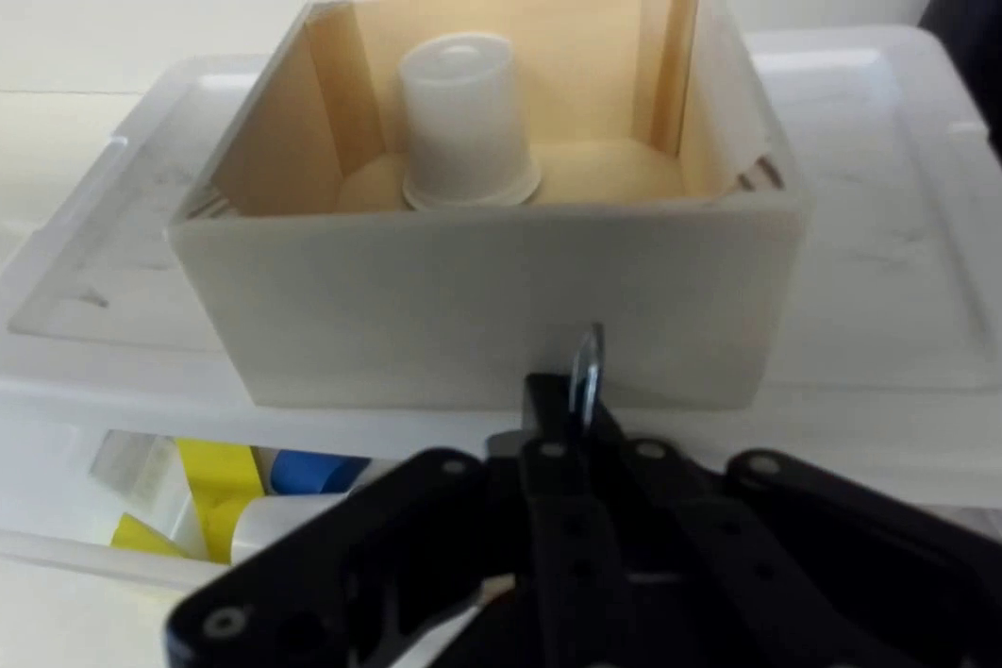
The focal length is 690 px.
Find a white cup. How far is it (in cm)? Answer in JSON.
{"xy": [473, 168], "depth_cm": 23.2}
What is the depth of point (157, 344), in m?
0.220
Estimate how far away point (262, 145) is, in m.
0.206
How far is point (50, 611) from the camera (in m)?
0.301
